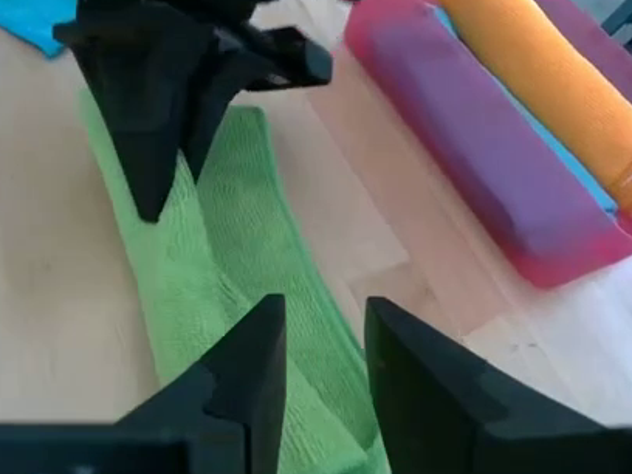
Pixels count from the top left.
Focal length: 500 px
<question>Where along the depth axis is pixel (120,33), counting from the camera? Give it in cm.</question>
<answer>18.2 cm</answer>
<question>Estimate the distance from the camera to pixel (222,305). Give it in cm.</question>
<answer>19.9 cm</answer>
<question>whether pixel (161,343) is farther from the viewer than the green cloth near (327,338)
Answer yes or no.</question>
<answer>no</answer>
<question>Need the farther of pixel (603,92) and pixel (8,247) from the camera.</question>
<answer>pixel (603,92)</answer>
<question>Estimate the camera's range to pixel (226,189). Give it in cm.</question>
<answer>25.4 cm</answer>
